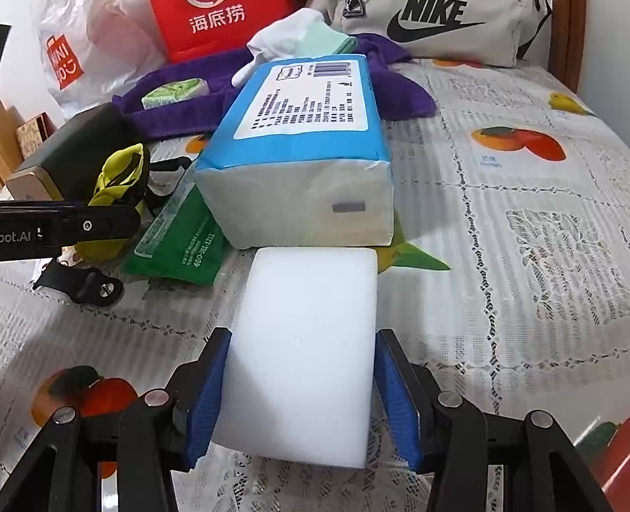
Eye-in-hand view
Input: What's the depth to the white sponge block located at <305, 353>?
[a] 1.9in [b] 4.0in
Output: [b] 4.0in
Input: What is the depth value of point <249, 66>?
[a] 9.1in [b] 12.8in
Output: [b] 12.8in
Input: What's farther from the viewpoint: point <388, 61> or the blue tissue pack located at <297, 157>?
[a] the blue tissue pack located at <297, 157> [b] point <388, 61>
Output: [b] point <388, 61>
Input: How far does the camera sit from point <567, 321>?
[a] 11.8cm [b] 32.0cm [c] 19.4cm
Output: [a] 11.8cm
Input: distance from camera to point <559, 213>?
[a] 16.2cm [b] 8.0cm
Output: [a] 16.2cm
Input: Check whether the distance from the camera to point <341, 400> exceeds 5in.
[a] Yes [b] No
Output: [b] No
